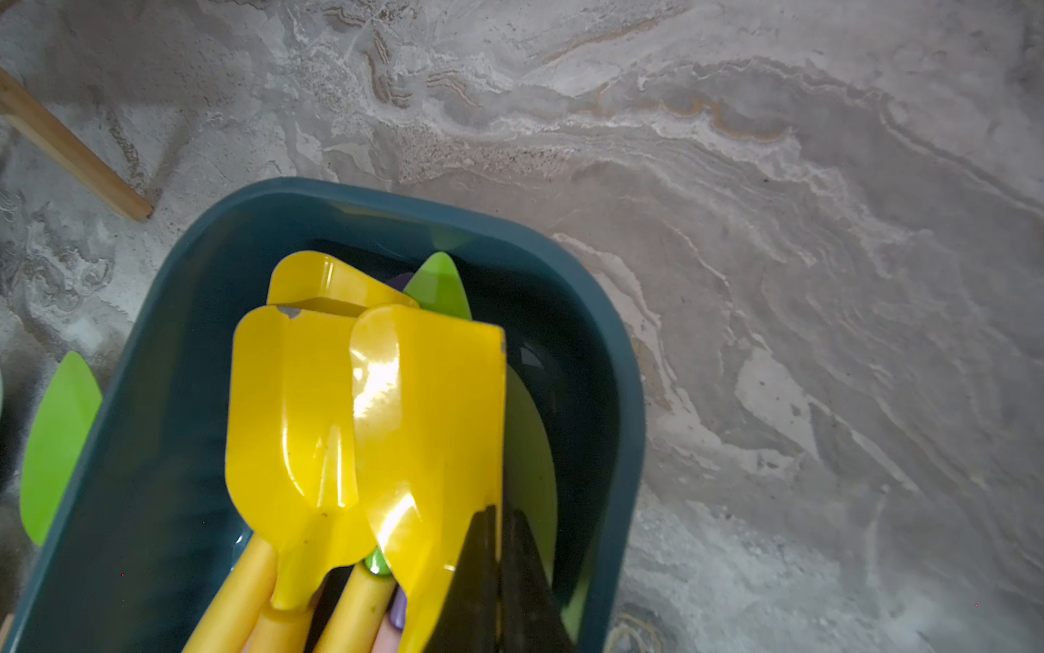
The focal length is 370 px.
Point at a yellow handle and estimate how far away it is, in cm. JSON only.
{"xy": [223, 629], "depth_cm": 12.8}
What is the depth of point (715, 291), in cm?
14.5
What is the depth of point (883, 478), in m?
0.122
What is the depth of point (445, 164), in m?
0.186
